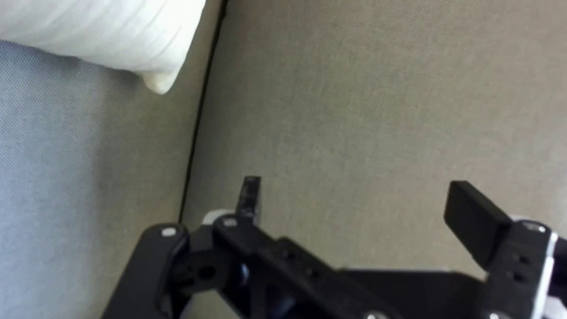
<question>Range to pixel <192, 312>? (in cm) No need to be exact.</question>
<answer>About 40 cm.</answer>
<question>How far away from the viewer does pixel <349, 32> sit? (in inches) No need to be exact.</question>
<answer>It's roughly 11 in from the lens.</answer>
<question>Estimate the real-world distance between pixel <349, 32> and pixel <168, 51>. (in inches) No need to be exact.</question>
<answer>I get 6 in.</answer>
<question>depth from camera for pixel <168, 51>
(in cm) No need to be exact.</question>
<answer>Pixel <168, 51> sits about 21 cm away.</answer>
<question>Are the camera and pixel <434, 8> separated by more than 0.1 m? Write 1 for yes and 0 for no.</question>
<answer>1</answer>
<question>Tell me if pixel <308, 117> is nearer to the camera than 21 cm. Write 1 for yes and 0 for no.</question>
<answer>0</answer>
